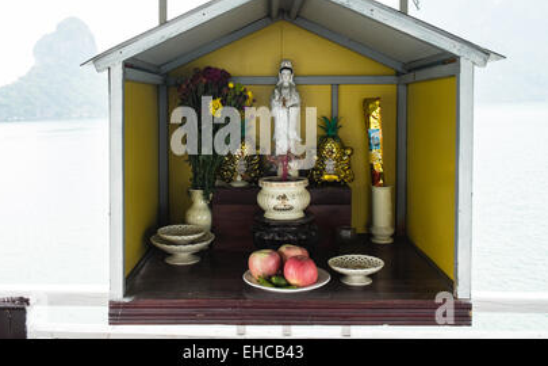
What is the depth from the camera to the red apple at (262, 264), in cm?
190.4
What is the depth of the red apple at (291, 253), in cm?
194.9
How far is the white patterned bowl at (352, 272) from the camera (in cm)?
197.6
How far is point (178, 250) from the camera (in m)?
2.197
